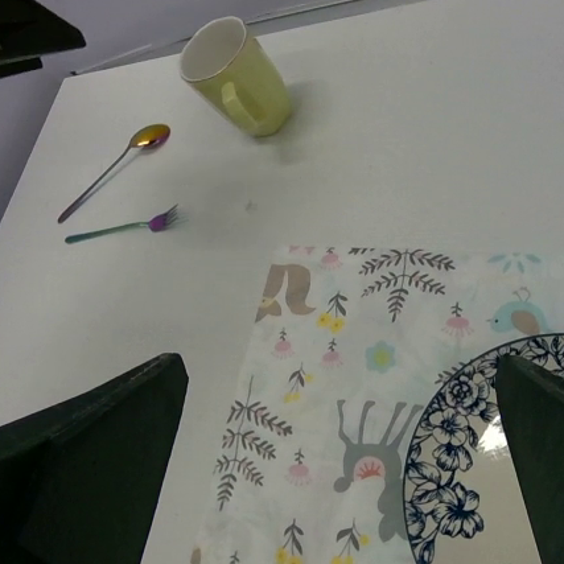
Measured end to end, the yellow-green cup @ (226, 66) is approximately 126 mm.
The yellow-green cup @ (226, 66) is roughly 74 mm across.
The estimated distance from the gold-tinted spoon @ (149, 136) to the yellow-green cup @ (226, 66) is 238 mm.
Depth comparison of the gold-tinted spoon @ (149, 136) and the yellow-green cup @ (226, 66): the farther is the gold-tinted spoon.
